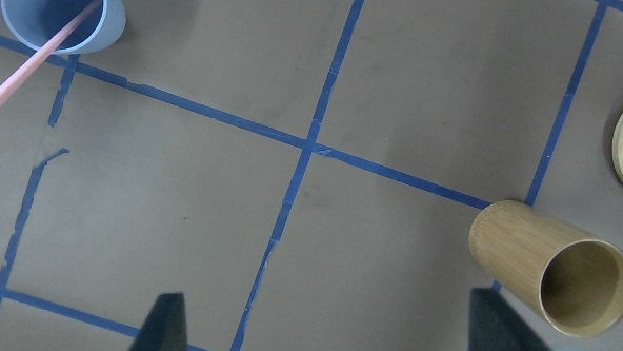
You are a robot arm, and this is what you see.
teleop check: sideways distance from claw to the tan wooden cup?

24.3 cm right, approximately.

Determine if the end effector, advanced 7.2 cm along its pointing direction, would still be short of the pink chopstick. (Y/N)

Y

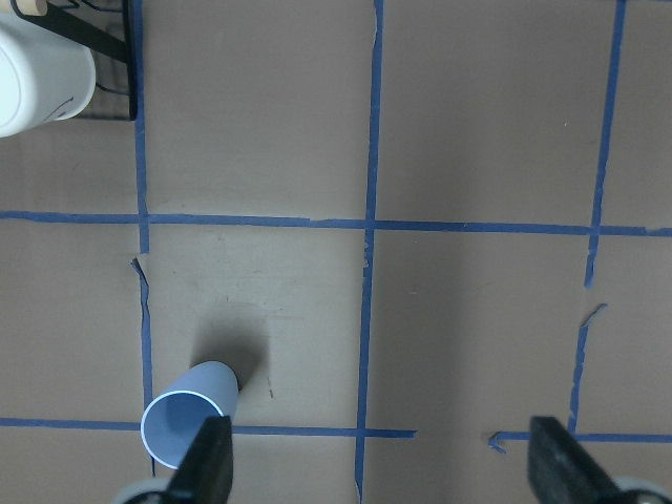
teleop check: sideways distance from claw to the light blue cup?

14.0 cm left, approximately.

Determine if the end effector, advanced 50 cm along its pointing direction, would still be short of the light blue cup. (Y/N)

N

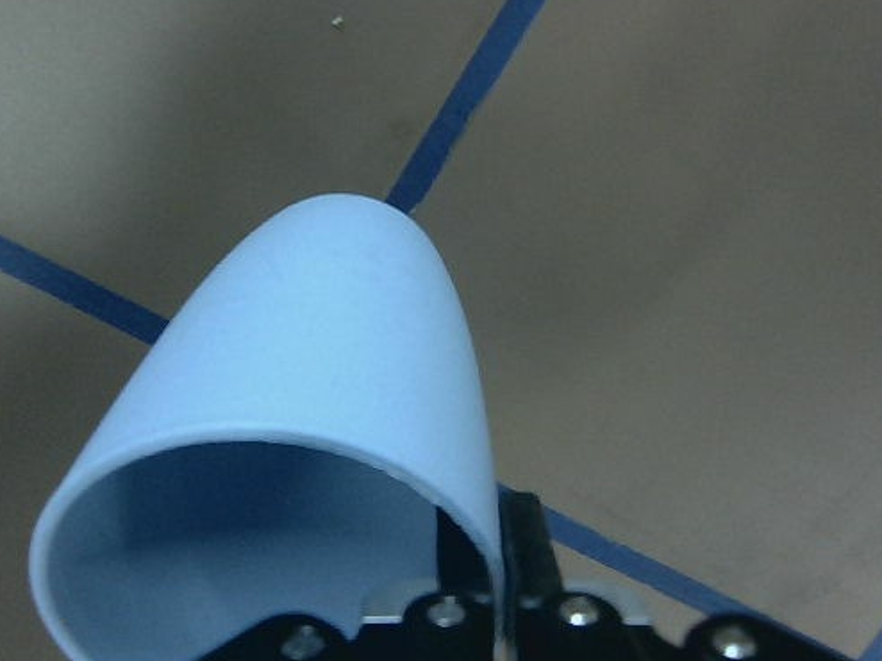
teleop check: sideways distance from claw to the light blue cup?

4.9 cm left, approximately.

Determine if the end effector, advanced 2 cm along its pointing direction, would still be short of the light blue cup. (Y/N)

Y

